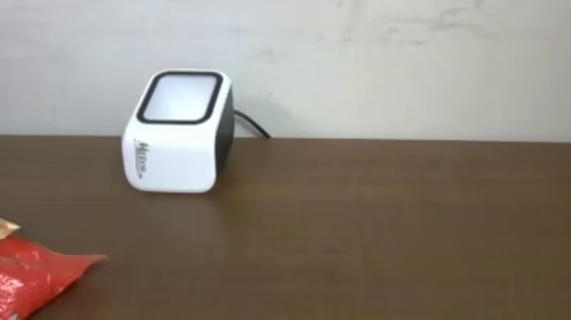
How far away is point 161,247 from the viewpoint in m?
0.437

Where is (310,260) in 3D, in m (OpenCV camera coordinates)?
(0.021, 0.080, 0.409)

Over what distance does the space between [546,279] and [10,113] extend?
2.074 feet

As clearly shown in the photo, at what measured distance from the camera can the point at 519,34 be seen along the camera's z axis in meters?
0.560

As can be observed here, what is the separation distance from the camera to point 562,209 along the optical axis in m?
0.461

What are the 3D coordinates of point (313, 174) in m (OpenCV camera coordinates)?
(0.031, 0.016, 0.549)

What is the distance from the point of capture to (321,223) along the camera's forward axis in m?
0.458

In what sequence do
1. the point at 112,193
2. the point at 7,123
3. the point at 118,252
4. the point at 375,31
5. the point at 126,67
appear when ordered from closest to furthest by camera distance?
1. the point at 118,252
2. the point at 112,193
3. the point at 375,31
4. the point at 126,67
5. the point at 7,123

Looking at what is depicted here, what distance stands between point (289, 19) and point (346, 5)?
0.214ft

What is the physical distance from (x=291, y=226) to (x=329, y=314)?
11.8cm

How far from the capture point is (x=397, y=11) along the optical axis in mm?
567

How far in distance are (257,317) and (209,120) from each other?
224 millimetres

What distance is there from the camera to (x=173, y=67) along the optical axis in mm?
626

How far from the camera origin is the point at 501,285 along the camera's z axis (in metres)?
0.365

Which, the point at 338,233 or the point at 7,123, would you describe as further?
the point at 7,123

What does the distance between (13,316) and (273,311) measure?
6.57 inches

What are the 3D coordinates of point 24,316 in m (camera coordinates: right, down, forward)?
(-0.171, 0.104, 0.353)

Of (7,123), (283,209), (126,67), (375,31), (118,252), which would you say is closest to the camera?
(118,252)

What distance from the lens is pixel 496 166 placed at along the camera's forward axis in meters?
0.547

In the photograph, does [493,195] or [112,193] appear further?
[112,193]

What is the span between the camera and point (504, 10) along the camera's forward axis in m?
0.552

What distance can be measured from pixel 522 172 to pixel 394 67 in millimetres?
185

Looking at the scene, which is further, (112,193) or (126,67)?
(126,67)
